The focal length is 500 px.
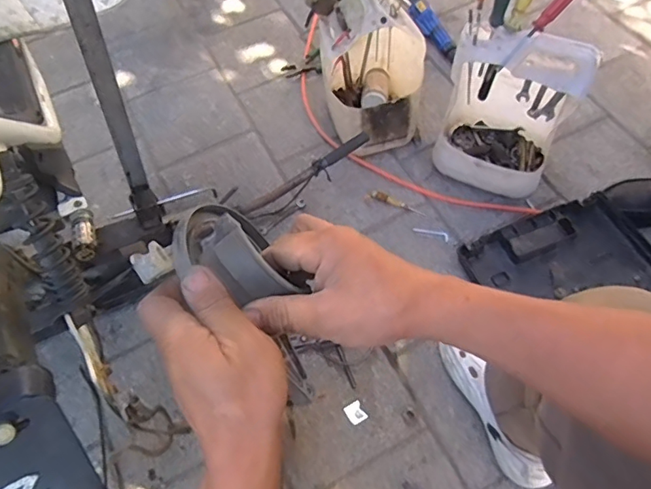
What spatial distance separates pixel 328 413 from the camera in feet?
2.85

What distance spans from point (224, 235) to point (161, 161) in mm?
875

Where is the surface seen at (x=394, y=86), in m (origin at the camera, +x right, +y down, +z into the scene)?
(0.160, -0.369, 1.153)

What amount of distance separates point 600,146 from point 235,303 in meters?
1.10

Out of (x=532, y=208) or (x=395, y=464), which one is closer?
(x=395, y=464)

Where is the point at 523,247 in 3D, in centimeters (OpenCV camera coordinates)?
(39.8, 0.5, 102.3)

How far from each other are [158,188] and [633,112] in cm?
114.5

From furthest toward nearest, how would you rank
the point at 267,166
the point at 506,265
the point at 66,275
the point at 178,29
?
the point at 178,29
the point at 267,166
the point at 506,265
the point at 66,275

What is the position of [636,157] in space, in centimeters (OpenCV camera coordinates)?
(72.7, -20.5, 117.1)

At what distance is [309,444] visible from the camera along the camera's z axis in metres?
0.85

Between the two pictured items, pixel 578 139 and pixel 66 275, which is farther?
pixel 578 139

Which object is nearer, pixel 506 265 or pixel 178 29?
pixel 506 265

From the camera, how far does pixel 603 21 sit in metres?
1.41

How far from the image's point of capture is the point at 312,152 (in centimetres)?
112.6

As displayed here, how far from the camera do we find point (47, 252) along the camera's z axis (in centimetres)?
57.8

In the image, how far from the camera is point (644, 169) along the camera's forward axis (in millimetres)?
1158

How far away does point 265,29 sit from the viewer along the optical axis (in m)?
1.36

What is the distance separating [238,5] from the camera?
1423 mm

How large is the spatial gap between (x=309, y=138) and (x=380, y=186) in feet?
0.68

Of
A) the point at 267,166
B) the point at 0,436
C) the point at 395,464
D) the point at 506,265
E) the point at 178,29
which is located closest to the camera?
the point at 0,436

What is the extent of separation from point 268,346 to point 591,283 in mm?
806

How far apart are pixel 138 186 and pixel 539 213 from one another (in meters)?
0.78

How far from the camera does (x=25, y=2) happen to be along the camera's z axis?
3.181 ft
